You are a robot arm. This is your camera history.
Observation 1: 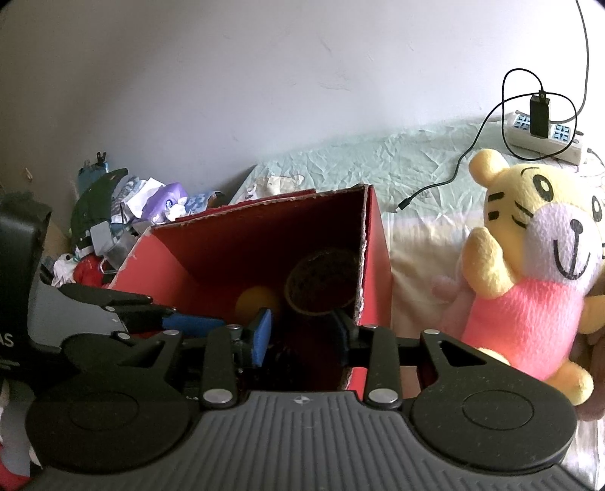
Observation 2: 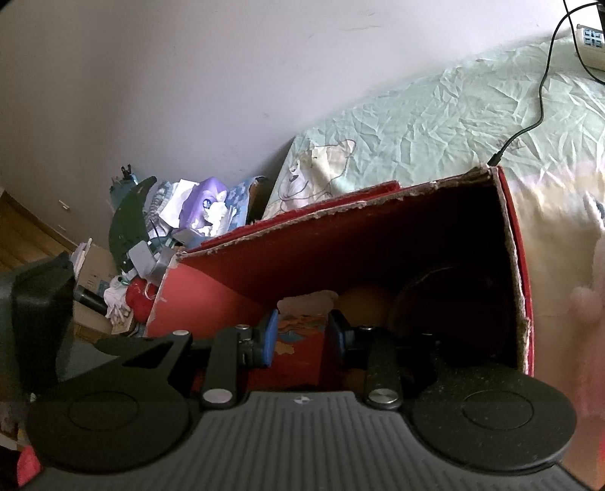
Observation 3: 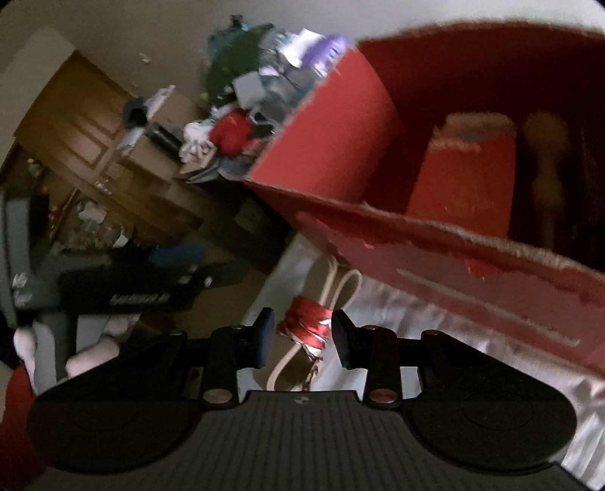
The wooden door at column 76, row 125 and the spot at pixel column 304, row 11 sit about 88.8 in from each other.
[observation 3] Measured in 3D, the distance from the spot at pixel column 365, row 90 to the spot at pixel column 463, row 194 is 5.8 in.
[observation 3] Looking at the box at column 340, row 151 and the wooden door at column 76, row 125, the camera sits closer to the box.
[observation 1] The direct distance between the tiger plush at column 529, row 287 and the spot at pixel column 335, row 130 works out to 22.2 in.
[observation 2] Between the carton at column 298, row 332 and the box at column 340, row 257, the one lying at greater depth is the carton.
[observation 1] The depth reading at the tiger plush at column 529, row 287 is 5.2 in.
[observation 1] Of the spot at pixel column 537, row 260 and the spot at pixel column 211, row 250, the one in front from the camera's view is the spot at pixel column 537, row 260.
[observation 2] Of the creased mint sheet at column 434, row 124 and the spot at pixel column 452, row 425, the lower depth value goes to the spot at pixel column 452, row 425.
